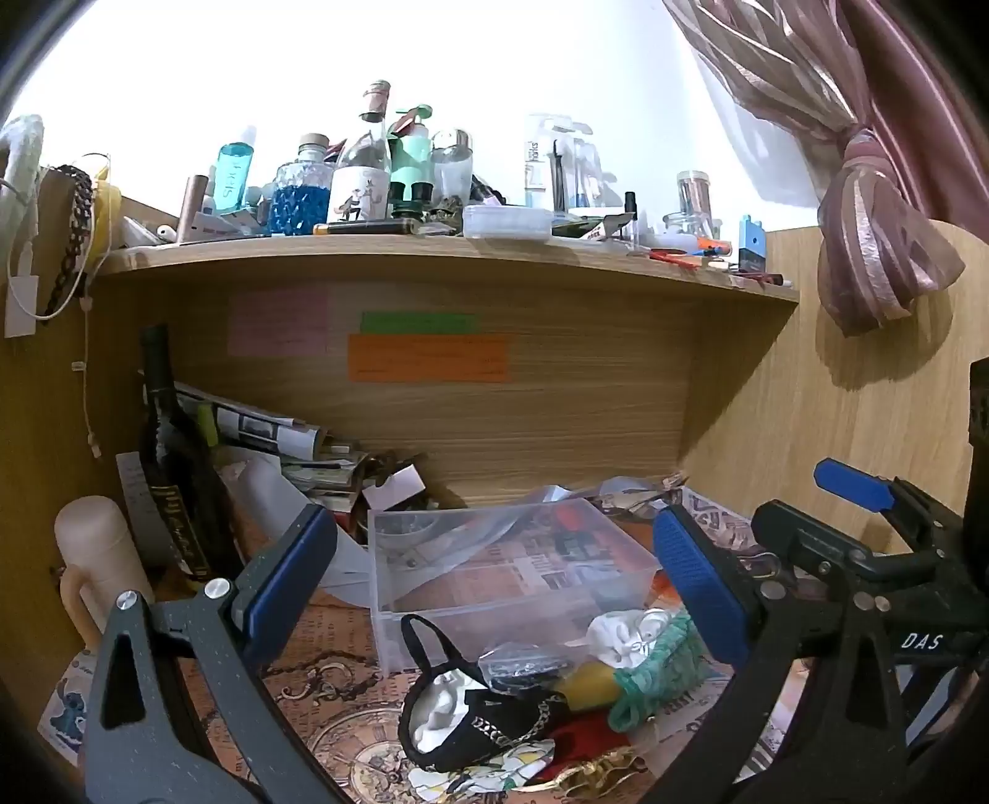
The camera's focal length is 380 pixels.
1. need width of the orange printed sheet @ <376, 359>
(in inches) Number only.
2.4
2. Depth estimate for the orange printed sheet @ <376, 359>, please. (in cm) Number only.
46.8
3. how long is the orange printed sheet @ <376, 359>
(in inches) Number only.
8.2
